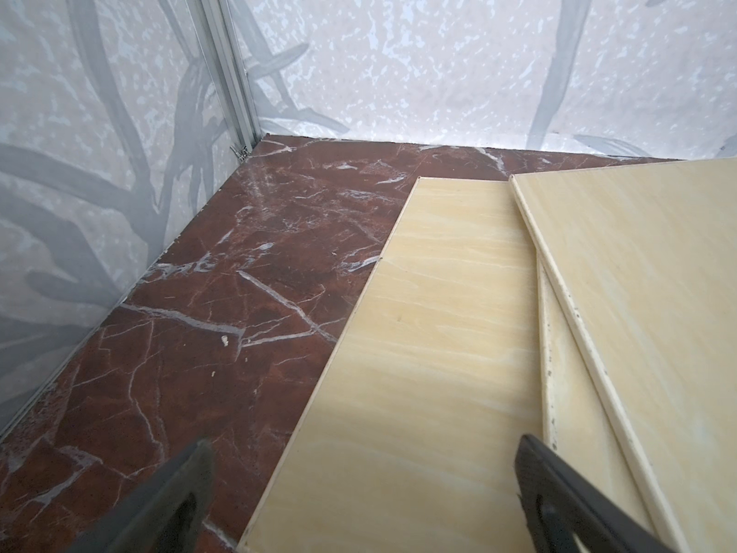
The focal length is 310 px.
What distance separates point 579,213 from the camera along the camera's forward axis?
0.216 meters

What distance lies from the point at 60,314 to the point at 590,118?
566 millimetres

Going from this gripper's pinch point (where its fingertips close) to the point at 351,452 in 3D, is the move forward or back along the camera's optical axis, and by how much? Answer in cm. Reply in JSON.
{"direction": "forward", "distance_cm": 6.0}

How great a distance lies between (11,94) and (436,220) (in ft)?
1.051

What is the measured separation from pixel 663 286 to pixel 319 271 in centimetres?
21.4

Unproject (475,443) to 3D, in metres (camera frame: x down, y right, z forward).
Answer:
(0.075, 0.051, 0.150)

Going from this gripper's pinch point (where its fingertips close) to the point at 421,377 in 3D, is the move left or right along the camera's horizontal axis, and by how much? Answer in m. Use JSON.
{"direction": "right", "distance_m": 0.031}

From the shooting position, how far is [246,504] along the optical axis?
154 millimetres

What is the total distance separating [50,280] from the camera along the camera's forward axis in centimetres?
24.4

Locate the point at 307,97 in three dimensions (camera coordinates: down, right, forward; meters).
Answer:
(-0.223, -0.082, 0.411)

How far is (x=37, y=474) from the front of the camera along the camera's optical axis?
0.163 m

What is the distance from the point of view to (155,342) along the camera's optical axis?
0.214 meters

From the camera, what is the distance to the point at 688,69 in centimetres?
32.2

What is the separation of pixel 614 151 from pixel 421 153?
9.40 inches

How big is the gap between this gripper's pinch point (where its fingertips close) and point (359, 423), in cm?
7.2

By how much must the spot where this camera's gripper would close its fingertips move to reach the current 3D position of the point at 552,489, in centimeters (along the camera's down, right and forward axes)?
(0.0, 4.7, -1.7)

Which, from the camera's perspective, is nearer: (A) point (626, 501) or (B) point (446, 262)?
(A) point (626, 501)

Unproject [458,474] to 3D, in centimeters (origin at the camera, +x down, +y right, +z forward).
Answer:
(8.5, 4.1, 14.3)

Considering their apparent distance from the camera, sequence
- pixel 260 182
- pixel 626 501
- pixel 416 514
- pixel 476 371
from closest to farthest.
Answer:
pixel 626 501 → pixel 416 514 → pixel 476 371 → pixel 260 182

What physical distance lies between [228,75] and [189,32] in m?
0.053

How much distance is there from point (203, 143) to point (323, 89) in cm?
16.6

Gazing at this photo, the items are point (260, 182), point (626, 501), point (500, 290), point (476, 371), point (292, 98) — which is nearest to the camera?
point (626, 501)

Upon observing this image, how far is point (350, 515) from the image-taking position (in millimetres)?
138

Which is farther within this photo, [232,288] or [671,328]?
[232,288]

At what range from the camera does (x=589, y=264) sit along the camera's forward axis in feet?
0.593

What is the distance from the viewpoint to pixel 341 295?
237mm

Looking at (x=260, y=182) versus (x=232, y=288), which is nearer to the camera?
(x=232, y=288)
